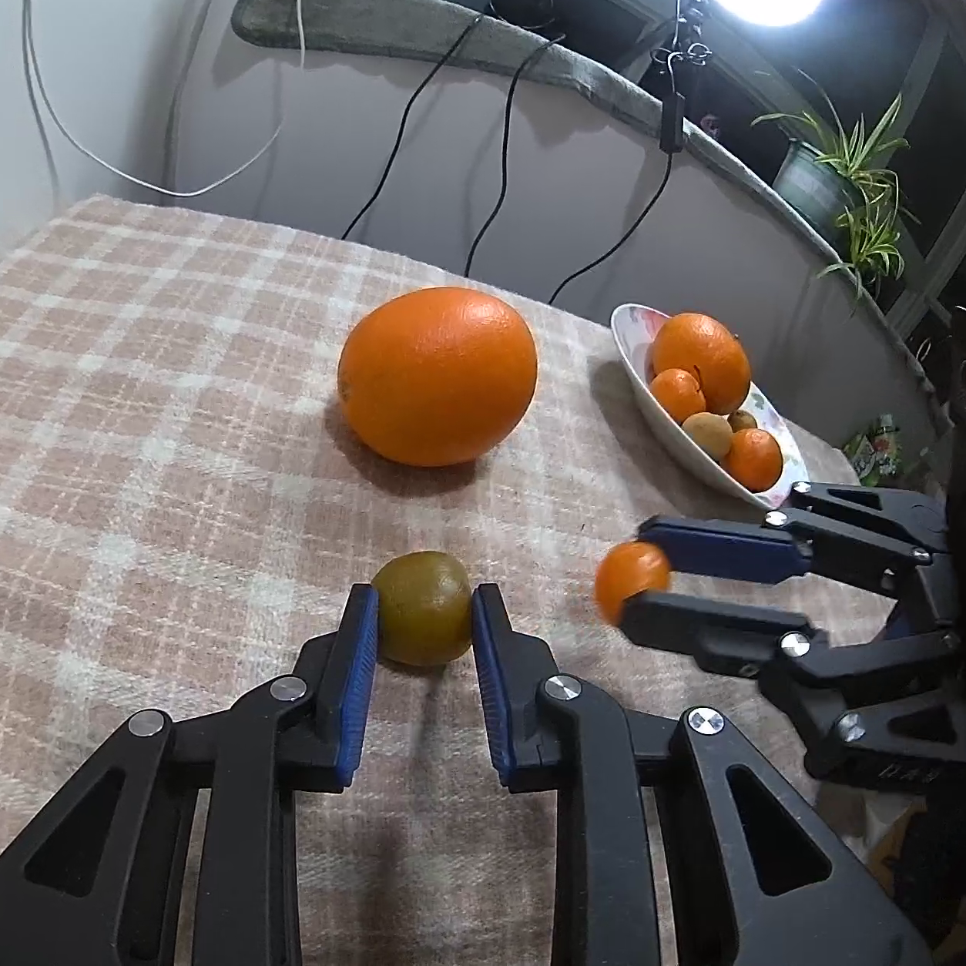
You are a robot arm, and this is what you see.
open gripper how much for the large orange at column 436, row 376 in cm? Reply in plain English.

That'd be about 6.9 cm.

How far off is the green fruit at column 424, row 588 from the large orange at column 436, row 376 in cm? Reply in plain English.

They're about 6.3 cm apart.

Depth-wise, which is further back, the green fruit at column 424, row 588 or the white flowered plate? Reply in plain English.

The farther one is the white flowered plate.

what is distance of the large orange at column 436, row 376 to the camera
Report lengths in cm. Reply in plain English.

Estimated at 14.1 cm.

